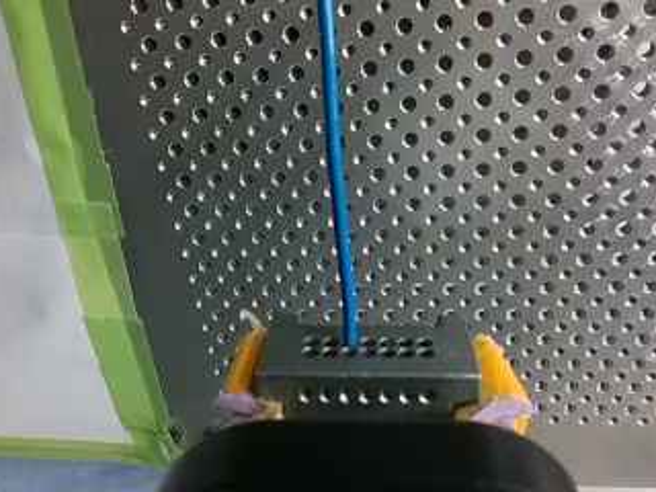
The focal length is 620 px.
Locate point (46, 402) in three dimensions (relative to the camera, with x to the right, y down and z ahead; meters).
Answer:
(-0.226, 0.126, 0.508)

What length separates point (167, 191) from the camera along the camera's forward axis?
391 millimetres

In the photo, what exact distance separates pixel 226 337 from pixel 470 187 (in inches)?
8.04

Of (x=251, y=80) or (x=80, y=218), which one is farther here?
(x=80, y=218)

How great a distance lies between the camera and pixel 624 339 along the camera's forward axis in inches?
15.19

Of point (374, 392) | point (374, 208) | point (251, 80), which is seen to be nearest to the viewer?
point (374, 392)

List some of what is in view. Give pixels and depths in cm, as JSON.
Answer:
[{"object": "black rectangular connector", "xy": [365, 370], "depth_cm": 11.2}]

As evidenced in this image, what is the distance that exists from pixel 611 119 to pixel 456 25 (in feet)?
0.318

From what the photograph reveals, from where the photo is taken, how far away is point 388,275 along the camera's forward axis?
39.3 cm

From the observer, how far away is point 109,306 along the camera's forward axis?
1.453ft

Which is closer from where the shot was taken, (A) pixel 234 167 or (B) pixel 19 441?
(A) pixel 234 167

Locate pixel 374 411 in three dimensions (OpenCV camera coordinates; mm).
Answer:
(9, 31, 113)

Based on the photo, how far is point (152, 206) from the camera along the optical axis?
0.397 meters

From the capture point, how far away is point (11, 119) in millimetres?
387

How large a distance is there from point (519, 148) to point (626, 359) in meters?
0.165

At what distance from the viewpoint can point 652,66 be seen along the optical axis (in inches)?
12.13

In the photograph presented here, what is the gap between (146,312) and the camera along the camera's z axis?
44.0 centimetres

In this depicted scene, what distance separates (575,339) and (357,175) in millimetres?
180
